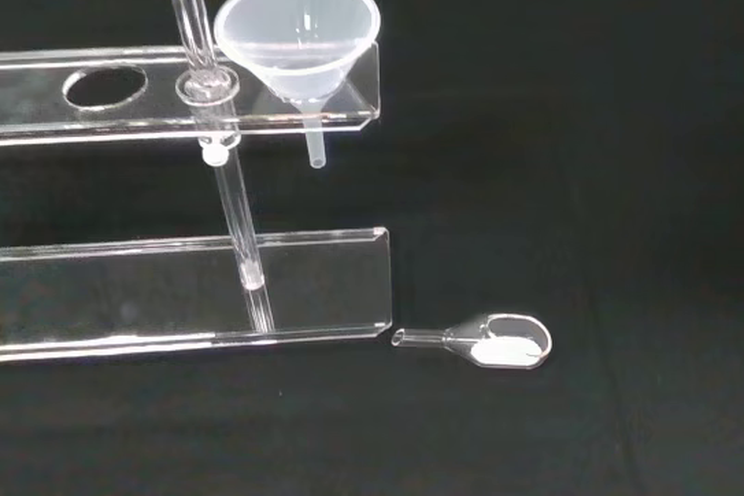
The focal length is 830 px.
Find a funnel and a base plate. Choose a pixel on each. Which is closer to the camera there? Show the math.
Funnel: pixel (296, 30), depth ≈ 49.4 cm
Base plate: pixel (147, 295), depth ≈ 60.2 cm
Compare the depths: 49.4 < 60.2
Closer: funnel
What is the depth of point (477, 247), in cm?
64.0
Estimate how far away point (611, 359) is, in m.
0.57
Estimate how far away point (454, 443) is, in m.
0.52
